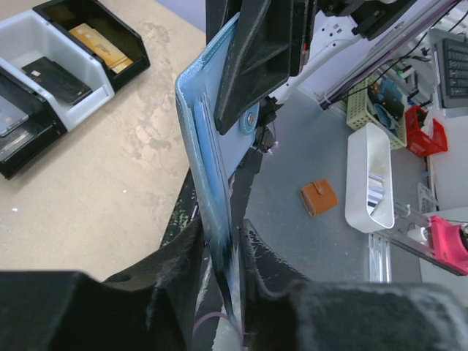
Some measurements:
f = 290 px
The black three-compartment tray @ [18, 157] lies at roughly forty-three centimetres from the camera.
In the photo, the black three-compartment tray @ [18, 157] is found to the left of the gripper.
